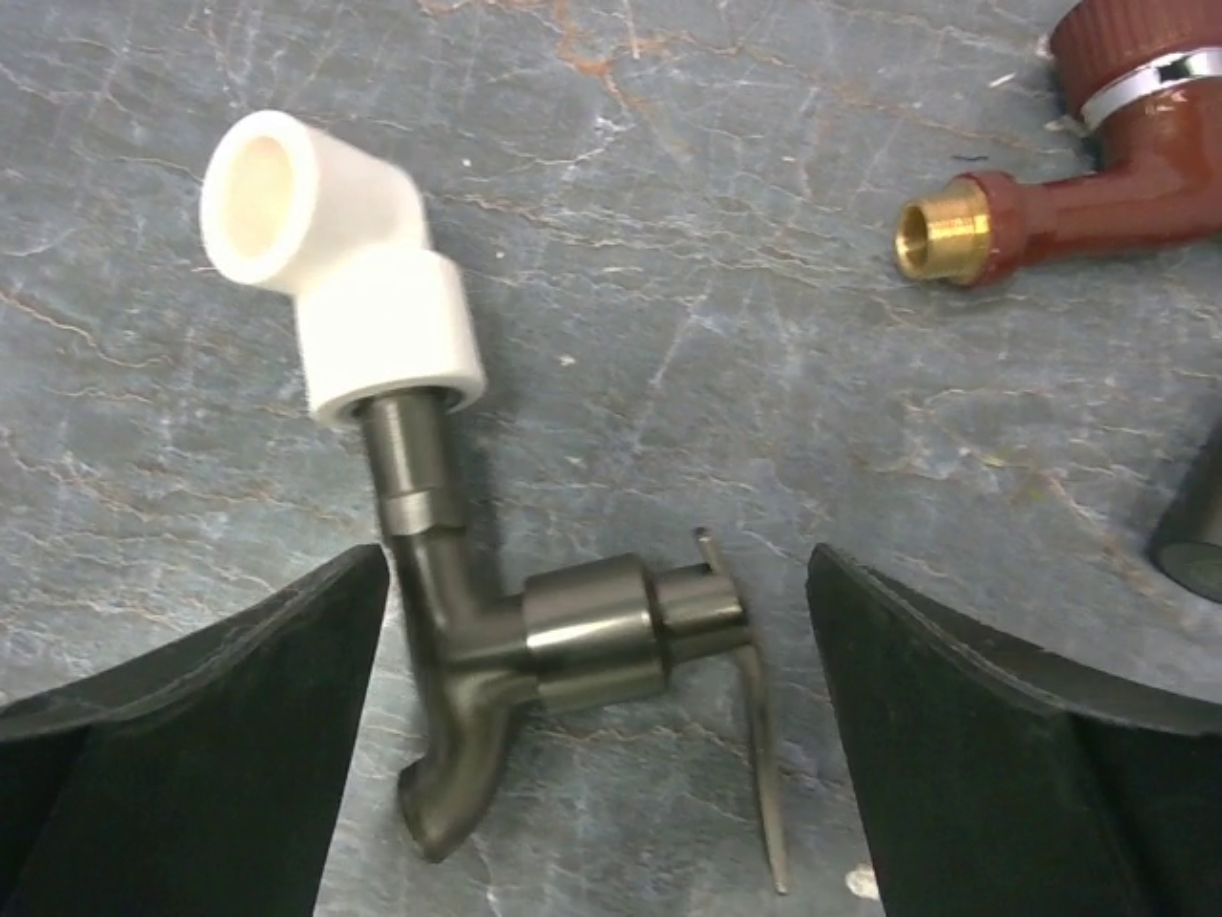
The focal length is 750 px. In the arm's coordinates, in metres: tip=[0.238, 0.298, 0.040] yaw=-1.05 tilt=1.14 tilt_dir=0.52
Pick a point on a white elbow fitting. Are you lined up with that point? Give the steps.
White elbow fitting: at (363, 268)
Spot straight below the gripper: (598, 566)
Error right in the picture ~ -0.046 m
Error up in the picture ~ 0.056 m
Picture right, in the arm's axes = (cos(yaw), sin(yaw)) = (cos(-1.05), sin(-1.05)) = (0.498, -0.867)
Picture up, in the arm's axes = (-sin(yaw), cos(yaw)) = (0.867, 0.498)
Move = error right * picture right + error up * picture up = -0.046 * (0.498, -0.867) + 0.056 * (0.867, 0.498) = (0.026, 0.068) m
Goal = tip + move = (0.238, 0.298) + (0.026, 0.068) = (0.264, 0.366) m
Length of the move = sqrt(0.026**2 + 0.068**2) = 0.073 m
Lined up (within 0.02 m)? 0.073 >= 0.02, so no
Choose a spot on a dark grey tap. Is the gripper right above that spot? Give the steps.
Dark grey tap: at (449, 660)
Spot straight below the gripper: (598, 566)
Error right in the picture ~ -0.029 m
Error up in the picture ~ -0.019 m
Picture right, in the arm's axes = (cos(yaw), sin(yaw)) = (cos(-1.05), sin(-1.05)) = (0.498, -0.867)
Picture up, in the arm's axes = (-sin(yaw), cos(yaw)) = (0.867, 0.498)
Move = error right * picture right + error up * picture up = -0.029 * (0.498, -0.867) + (-0.019) * (0.867, 0.498) = (-0.031, 0.016) m
Goal = tip + move = (0.238, 0.298) + (-0.031, 0.016) = (0.207, 0.314) m
Length of the move = sqrt((-0.031)**2 + 0.016**2) = 0.035 m
Lined up (within 0.02 m)? 0.035 >= 0.02, so no
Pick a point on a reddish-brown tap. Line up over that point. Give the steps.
Reddish-brown tap: at (1108, 182)
Spot straight below the gripper: (598, 566)
Error right in the picture ~ 0.122 m
Error up in the picture ~ 0.090 m
Picture right, in the arm's axes = (cos(yaw), sin(yaw)) = (cos(-1.05), sin(-1.05)) = (0.498, -0.867)
Picture up, in the arm's axes = (-sin(yaw), cos(yaw)) = (0.867, 0.498)
Move = error right * picture right + error up * picture up = 0.122 * (0.498, -0.867) + 0.090 * (0.867, 0.498) = (0.139, -0.061) m
Goal = tip + move = (0.238, 0.298) + (0.139, -0.061) = (0.377, 0.237) m
Length of the move = sqrt(0.139**2 + (-0.061)**2) = 0.152 m
Lined up before moving (within 0.02 m)? 0.152 >= 0.02, so no
